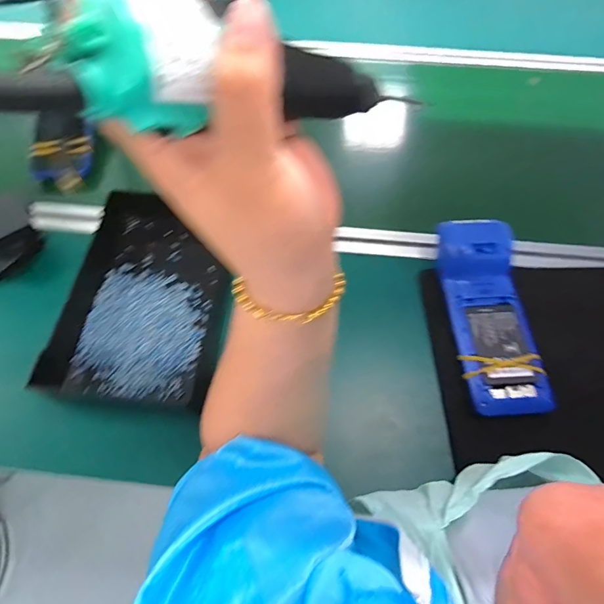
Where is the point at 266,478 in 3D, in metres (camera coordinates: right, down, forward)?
(-0.023, 0.112, 0.253)

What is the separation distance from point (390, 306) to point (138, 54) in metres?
0.410

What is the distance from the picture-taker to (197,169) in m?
0.162

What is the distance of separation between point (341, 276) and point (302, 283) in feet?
0.188

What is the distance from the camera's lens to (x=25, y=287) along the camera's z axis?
0.521 meters

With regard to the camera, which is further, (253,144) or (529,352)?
(529,352)

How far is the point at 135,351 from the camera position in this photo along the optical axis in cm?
44.5

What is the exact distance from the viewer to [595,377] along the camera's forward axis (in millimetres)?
491

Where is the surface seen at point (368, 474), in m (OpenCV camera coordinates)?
(0.064, 0.165, 0.383)

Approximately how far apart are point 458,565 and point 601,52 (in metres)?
1.726

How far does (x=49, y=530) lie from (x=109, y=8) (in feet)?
4.533

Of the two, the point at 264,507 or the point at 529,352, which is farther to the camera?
the point at 529,352

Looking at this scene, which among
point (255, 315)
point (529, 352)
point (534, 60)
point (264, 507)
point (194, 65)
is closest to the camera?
point (194, 65)

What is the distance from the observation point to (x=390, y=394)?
0.436m

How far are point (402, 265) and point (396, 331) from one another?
91 mm

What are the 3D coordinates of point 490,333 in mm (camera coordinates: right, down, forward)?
(205, 34, 435)

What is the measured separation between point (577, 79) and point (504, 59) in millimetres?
141

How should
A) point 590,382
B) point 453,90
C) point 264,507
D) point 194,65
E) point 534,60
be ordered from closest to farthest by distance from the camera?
point 194,65
point 264,507
point 590,382
point 534,60
point 453,90

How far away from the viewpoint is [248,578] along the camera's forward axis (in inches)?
7.90

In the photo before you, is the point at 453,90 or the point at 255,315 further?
the point at 453,90

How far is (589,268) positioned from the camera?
0.504 metres

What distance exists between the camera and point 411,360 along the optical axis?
1.500 ft

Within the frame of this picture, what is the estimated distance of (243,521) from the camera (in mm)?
237
